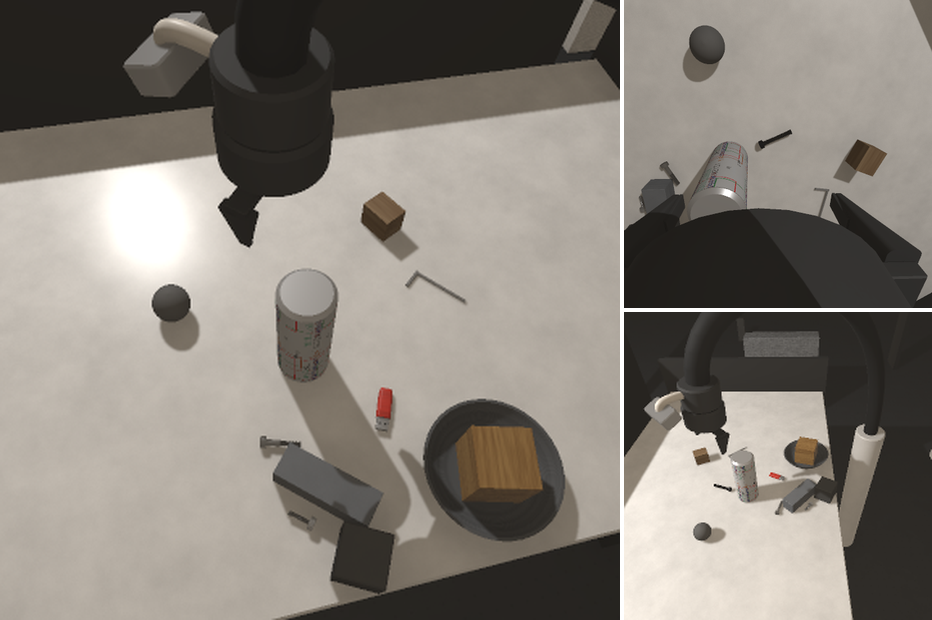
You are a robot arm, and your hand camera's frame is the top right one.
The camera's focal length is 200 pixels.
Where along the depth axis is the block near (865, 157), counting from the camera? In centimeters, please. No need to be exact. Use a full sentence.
Looking through the camera, the block near (865, 157) is about 29 centimeters away.
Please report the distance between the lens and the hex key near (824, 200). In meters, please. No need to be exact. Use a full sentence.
The hex key near (824, 200) is at a depth of 0.34 meters.
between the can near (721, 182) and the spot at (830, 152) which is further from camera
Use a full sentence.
Comparing the can near (721, 182) with the spot at (830, 152), the object at greater depth is the spot at (830, 152).
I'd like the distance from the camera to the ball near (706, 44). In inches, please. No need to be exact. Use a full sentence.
The ball near (706, 44) appears at a camera distance of 8 inches.
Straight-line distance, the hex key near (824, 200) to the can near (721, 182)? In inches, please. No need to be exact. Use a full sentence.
The Euclidean distance from the hex key near (824, 200) to the can near (721, 182) measures 9 inches.
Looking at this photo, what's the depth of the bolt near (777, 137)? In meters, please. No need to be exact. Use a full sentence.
From the lens, the bolt near (777, 137) is about 0.28 meters away.
